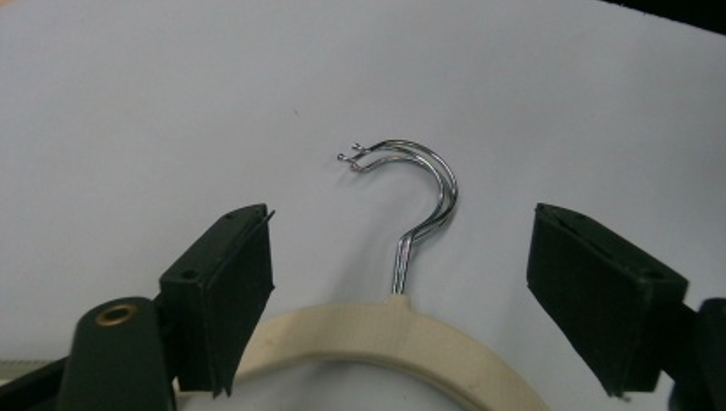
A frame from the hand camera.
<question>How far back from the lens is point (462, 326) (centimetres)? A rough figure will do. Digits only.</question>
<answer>15</answer>
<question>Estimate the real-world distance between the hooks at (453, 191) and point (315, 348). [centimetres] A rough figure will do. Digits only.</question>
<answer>10</answer>
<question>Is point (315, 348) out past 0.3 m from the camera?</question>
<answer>No</answer>
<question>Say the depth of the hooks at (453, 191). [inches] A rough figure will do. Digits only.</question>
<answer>7</answer>
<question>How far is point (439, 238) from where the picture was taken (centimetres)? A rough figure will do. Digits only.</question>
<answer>18</answer>
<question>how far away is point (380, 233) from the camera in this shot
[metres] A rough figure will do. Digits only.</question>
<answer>0.18</answer>
